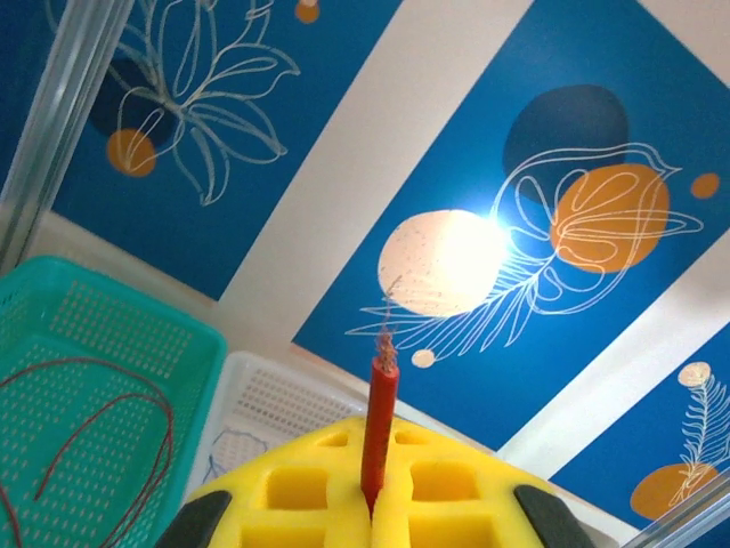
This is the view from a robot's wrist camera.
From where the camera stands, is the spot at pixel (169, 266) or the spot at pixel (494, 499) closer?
the spot at pixel (494, 499)
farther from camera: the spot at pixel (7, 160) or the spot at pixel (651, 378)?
the spot at pixel (651, 378)
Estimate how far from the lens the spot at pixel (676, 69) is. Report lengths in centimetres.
53.7cm
